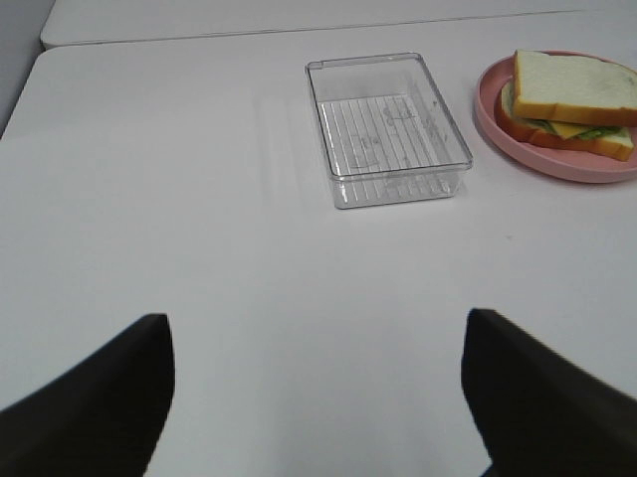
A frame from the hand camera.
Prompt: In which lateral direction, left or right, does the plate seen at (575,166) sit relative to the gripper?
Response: Right.

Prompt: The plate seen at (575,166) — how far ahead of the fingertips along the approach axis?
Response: 36 cm.

